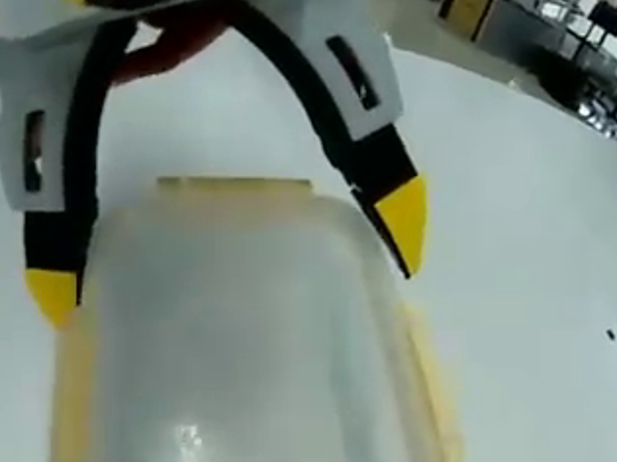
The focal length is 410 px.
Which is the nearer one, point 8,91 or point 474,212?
point 8,91

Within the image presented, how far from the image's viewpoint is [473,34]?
12.786ft

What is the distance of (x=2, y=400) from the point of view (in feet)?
0.466

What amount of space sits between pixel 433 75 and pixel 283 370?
1.713ft

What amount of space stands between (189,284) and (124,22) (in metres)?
0.114

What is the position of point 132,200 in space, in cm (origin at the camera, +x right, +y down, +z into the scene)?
(-11.1, -2.3, 24.7)

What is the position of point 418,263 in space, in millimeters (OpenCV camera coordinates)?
(45, 12, 163)

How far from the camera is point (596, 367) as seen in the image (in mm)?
243

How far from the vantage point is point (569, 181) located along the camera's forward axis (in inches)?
17.56

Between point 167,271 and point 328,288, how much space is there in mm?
74

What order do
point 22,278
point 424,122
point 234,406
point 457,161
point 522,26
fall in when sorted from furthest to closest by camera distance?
point 522,26
point 424,122
point 457,161
point 22,278
point 234,406

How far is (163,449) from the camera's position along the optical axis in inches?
5.01

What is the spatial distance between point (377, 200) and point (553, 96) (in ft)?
14.999

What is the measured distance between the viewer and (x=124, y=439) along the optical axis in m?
0.126

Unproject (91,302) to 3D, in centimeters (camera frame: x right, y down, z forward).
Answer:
(-9.7, 2.8, 16.4)

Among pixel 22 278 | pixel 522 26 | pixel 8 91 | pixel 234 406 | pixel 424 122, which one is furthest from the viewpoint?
pixel 522 26

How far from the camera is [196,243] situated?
189 mm

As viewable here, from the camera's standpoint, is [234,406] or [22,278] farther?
[22,278]

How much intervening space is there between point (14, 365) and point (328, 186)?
228mm

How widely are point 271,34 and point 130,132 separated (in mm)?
225

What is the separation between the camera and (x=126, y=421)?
0.131 meters

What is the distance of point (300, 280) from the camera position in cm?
18.8

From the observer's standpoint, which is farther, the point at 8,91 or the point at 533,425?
the point at 533,425
